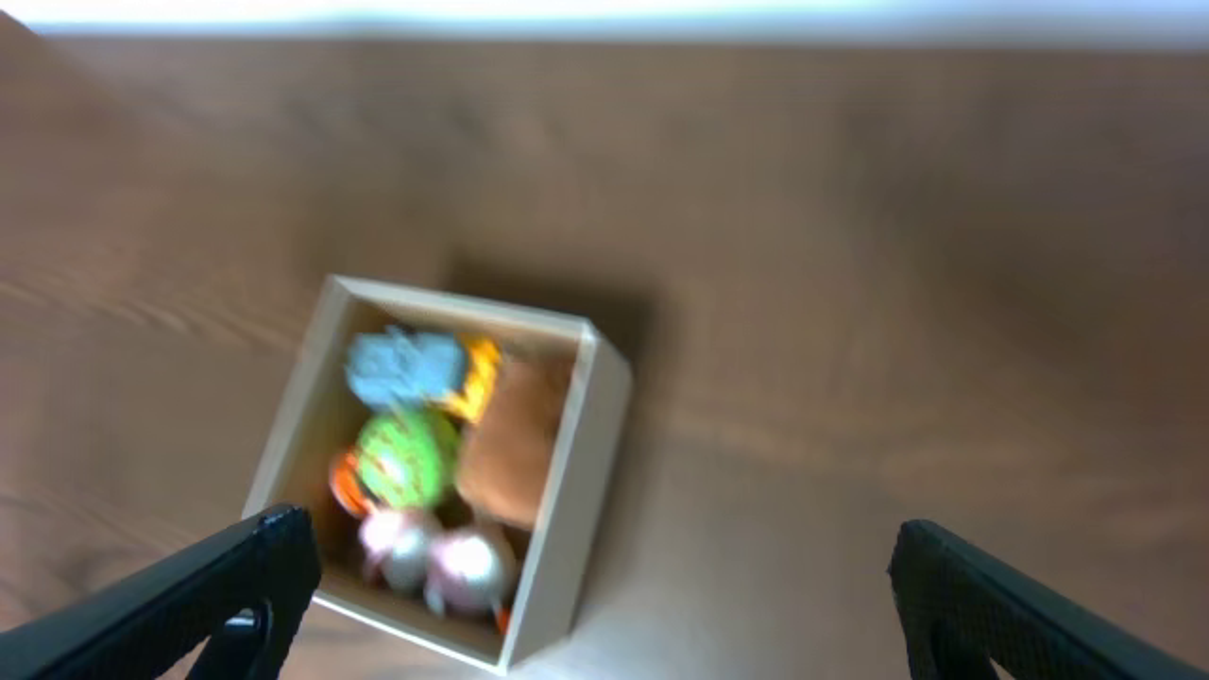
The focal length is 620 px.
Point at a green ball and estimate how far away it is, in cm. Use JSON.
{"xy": [408, 435], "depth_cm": 39.1}
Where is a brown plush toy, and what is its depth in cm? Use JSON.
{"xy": [510, 441], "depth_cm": 35.9}
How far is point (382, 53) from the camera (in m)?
0.616
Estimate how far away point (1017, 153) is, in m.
0.423
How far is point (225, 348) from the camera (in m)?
0.551
